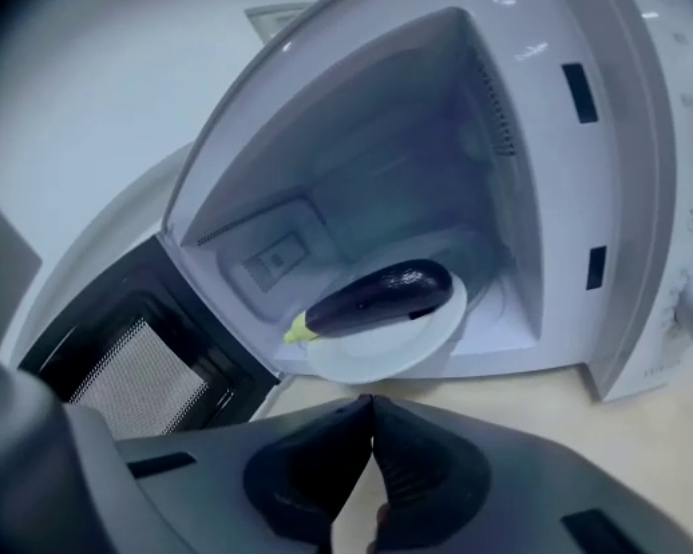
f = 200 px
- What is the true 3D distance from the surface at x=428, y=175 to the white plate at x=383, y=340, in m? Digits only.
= 0.268
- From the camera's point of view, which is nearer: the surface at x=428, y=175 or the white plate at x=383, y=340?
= white plate at x=383, y=340
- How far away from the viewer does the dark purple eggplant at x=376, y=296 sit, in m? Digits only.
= 0.151
